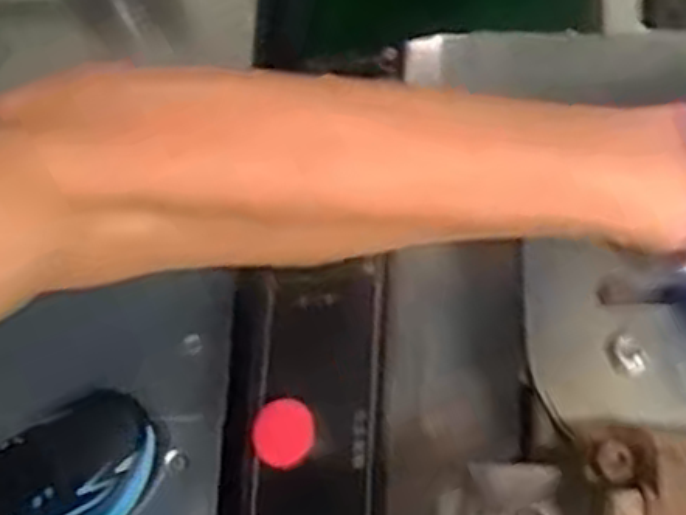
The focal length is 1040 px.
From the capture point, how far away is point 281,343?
66.8 cm

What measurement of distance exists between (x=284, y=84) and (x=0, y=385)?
528mm

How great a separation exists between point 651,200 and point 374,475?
0.978 ft

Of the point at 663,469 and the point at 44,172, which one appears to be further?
the point at 663,469

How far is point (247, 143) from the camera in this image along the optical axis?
14.22 inches

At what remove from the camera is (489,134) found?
1.179 ft

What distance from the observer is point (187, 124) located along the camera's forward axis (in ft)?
1.186

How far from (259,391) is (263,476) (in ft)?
0.177

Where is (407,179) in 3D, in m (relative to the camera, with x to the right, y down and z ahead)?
(0.023, -0.028, 0.363)

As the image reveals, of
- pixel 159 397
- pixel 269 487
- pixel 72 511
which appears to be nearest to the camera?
pixel 269 487

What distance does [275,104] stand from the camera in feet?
1.199

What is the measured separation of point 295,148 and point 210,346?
1.540ft

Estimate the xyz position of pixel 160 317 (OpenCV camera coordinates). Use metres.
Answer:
(-0.142, 0.047, 0.813)

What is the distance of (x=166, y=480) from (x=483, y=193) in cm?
49.6

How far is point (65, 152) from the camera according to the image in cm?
34.8

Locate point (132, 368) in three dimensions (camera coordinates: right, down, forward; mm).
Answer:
(-162, 86, 806)

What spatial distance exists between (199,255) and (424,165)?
94 millimetres

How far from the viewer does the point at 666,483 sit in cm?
42.5

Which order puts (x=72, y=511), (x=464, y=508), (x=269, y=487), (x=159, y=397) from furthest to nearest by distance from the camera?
(x=159, y=397) → (x=72, y=511) → (x=269, y=487) → (x=464, y=508)

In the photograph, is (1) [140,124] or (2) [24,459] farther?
(2) [24,459]

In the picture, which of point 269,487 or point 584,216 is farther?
point 269,487

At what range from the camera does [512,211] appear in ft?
1.202

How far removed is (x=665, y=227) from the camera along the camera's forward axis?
36.2 cm
